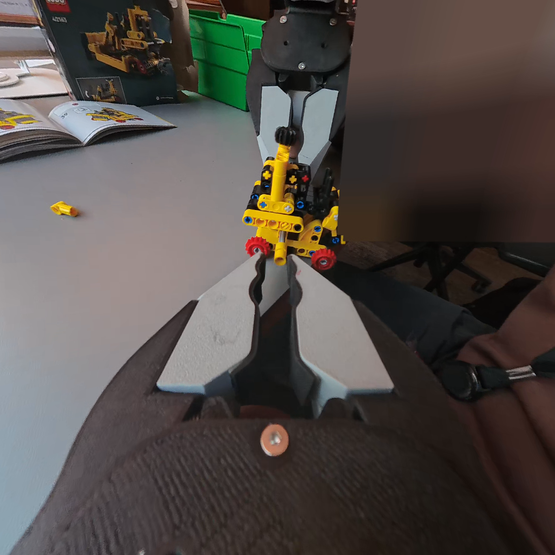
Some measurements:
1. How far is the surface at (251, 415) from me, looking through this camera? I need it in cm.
11.5 cm
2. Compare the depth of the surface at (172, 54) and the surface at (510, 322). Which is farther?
the surface at (172, 54)
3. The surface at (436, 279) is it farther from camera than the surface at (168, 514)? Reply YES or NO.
YES
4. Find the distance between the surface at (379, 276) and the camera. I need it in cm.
38.7 cm
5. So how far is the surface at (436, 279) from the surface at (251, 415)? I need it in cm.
87.2 cm
